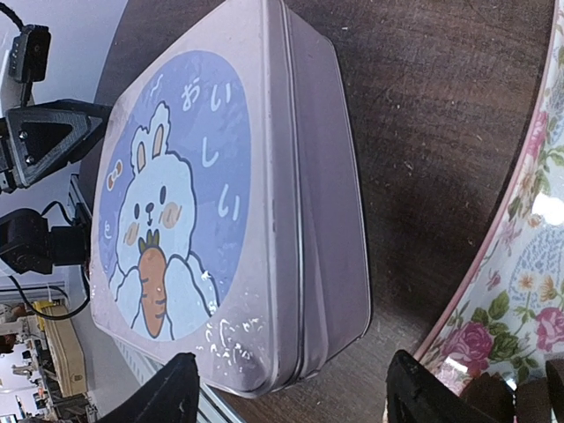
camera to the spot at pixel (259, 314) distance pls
0.095 metres
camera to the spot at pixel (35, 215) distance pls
0.334 metres
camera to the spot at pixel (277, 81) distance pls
0.103 metres
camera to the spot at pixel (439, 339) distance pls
0.102 metres
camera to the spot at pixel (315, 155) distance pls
0.112 metres
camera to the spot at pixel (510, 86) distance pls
0.098 metres
